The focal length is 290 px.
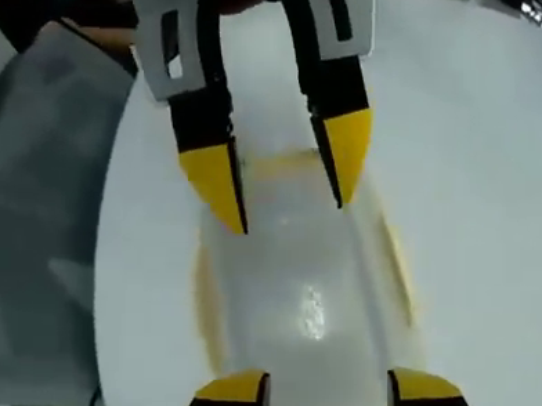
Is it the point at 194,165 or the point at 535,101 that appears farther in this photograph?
the point at 535,101

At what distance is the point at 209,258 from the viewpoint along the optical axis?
0.779ft

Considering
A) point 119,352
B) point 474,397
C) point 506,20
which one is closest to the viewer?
point 474,397

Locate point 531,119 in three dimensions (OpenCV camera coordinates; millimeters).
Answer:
(374, -142, 294)

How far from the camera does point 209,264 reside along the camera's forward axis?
9.25 inches

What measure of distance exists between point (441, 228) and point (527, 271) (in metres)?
0.11

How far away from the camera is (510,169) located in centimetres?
25.3

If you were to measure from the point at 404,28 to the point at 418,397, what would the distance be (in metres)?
0.54

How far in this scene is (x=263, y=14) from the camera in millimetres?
450

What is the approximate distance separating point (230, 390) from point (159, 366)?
150 millimetres

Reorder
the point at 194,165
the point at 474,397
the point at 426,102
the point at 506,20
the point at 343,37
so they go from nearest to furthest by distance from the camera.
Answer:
the point at 343,37
the point at 194,165
the point at 474,397
the point at 426,102
the point at 506,20

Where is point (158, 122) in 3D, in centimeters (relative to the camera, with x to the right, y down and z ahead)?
(-13.8, -9.8, 32.8)

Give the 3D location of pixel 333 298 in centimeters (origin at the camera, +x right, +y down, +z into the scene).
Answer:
(4.7, 7.3, 21.0)

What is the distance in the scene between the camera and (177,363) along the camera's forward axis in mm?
197

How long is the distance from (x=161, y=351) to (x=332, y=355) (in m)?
0.14

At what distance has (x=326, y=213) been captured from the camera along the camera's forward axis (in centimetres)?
24.6

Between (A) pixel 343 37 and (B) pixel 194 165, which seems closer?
(A) pixel 343 37

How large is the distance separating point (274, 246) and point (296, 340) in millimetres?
77

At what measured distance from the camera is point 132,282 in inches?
9.22

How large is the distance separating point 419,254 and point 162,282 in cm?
21.9

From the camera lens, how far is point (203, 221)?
0.837ft

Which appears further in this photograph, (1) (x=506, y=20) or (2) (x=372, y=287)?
(1) (x=506, y=20)

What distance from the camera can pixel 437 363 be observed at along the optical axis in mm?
173
